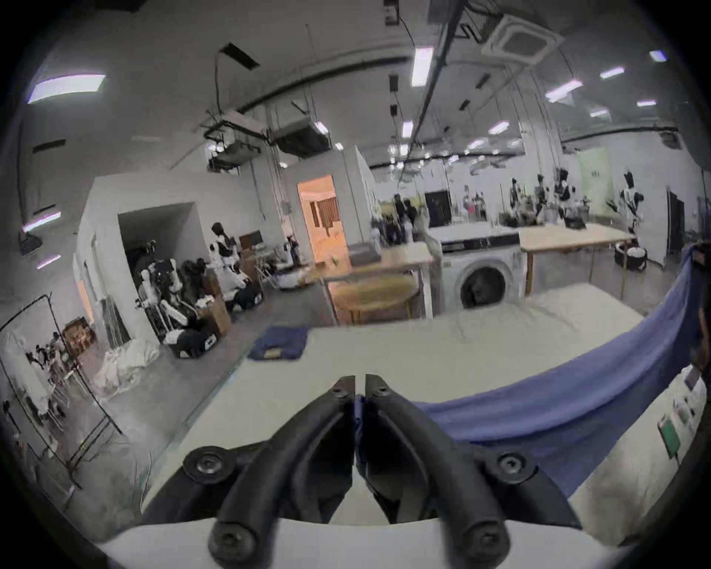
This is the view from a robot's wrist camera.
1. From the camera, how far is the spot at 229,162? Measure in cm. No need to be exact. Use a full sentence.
The range from the camera to the spot at 229,162 is 420 centimetres.
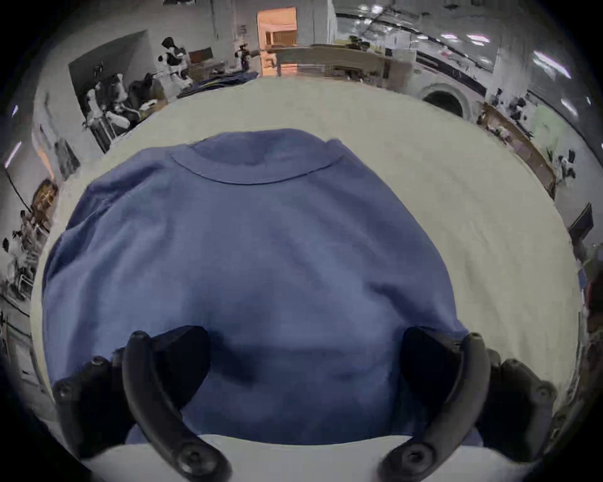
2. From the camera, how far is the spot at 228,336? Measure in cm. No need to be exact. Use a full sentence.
The range from the camera to the spot at 228,336 is 12 centimetres.
